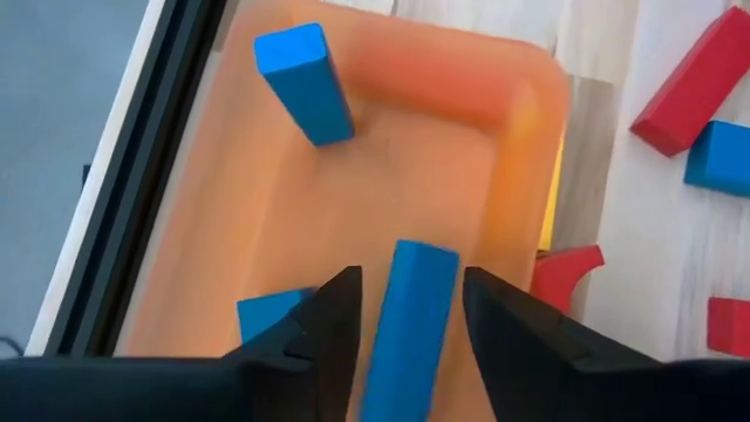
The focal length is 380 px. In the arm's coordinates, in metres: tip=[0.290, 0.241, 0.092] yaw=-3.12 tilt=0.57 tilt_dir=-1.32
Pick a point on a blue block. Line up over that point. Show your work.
Blue block: pixel (409, 317)
Spot straight below the gripper: (414, 281)
Error right in the picture ≈ -0.002 m
Error up in the picture ≈ -0.011 m
Picture right, in the arm's axes = (cos(yaw), sin(yaw)) = (cos(-3.12), sin(-3.12)) = (-1.000, -0.022)
Picture up, in the arm's axes = (-sin(yaw), cos(yaw)) = (0.022, -1.000)
Move = error right × picture right + error up × picture up = -0.002 × (-1.000, -0.022) + (-0.011) × (0.022, -1.000) = (0.002, 0.011) m
New position = tip + move = (0.290, 0.241) + (0.002, 0.011) = (0.292, 0.252) m
Distance to move = √(0.002² + 0.011²) = 0.011 m
Lined up already (within 0.02 m)? 0.011 < 0.02, so yes
